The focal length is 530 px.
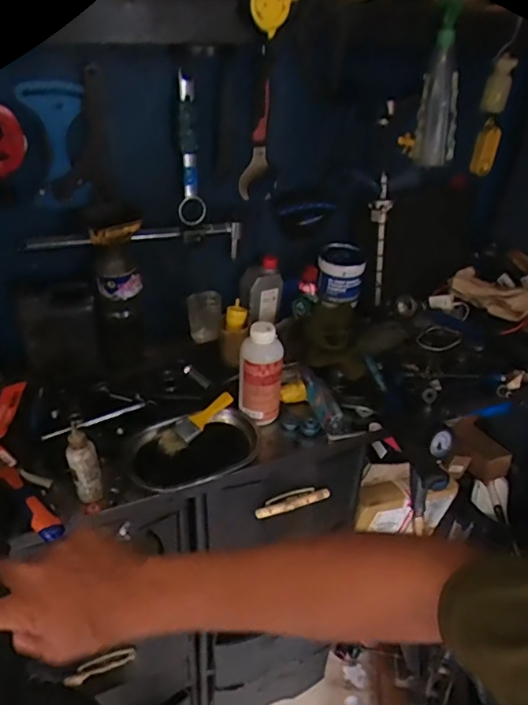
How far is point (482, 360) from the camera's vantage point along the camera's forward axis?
1055mm

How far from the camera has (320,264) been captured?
44.47 inches

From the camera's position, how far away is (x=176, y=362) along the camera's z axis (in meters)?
1.06

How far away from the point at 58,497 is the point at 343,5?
0.80 m

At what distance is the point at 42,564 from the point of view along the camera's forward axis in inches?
16.85

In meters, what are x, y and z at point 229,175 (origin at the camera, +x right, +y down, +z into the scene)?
(-0.064, -0.332, 1.002)

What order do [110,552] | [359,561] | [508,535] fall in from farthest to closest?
[508,535] > [110,552] > [359,561]

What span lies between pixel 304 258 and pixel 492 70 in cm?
46.8

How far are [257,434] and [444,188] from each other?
66.2 cm

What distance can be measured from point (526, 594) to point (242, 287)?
86.9 centimetres

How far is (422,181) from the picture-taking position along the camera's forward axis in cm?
108.8

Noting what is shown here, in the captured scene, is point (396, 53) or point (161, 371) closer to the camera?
point (396, 53)

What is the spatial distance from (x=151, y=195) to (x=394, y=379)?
1.861 ft

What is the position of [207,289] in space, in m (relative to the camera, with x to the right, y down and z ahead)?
(-0.117, -0.130, 1.104)

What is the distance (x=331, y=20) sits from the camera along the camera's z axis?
72.8cm

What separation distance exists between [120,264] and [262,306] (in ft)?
1.07

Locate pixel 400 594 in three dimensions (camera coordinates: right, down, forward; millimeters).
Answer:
(100, 178, 392)

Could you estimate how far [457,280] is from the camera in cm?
119.3

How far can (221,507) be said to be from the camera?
89.5 centimetres

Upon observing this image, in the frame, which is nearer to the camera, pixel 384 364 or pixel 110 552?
pixel 110 552

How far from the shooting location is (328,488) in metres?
0.96

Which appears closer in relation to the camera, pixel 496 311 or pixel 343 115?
pixel 343 115

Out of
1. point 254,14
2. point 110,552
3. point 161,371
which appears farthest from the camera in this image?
point 161,371
